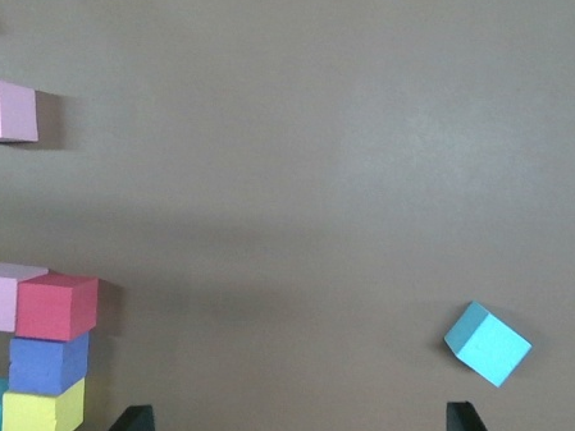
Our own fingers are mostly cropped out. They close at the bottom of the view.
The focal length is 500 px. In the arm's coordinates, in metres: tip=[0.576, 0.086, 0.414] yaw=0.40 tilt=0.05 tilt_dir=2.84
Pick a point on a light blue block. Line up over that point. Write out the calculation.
Light blue block: pixel (480, 340)
Spot straight below the gripper: (334, 251)
Gap right in the image ≈ 0.156 m
Gap up in the image ≈ -0.090 m
Image right, in the arm's axes = (cos(yaw), sin(yaw)) = (cos(0.40), sin(0.40)) = (0.921, 0.389)
Image up, in the arm's axes = (-sin(yaw), cos(yaw)) = (-0.389, 0.921)
Move = gap right · image right + gap up · image up = 0.156 · (0.921, 0.389) + (-0.090) · (-0.389, 0.921) = (0.179, -0.022) m
Target = tip + move = (0.576, 0.086) + (0.179, -0.022) = (0.755, 0.064) m
Distance to move = √(0.179² + (-0.022)²) = 0.180 m
Lined up before moving (within 0.02 m)? 0.180 ≥ 0.02, so no
